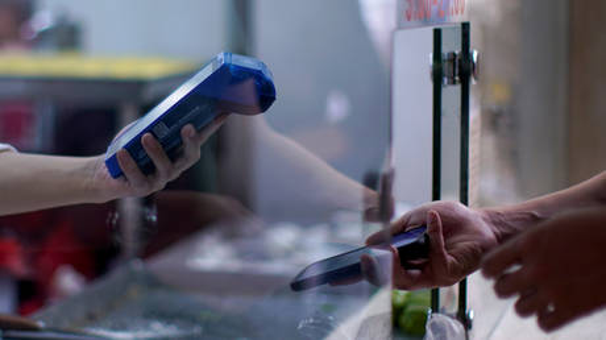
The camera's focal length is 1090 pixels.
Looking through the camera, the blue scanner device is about 1054 millimetres away.
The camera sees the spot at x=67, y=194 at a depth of 1175 millimetres.
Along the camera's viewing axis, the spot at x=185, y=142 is 1074 millimetres out.
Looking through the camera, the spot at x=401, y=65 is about 1214 millimetres away.
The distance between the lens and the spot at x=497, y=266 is 999 millimetres.
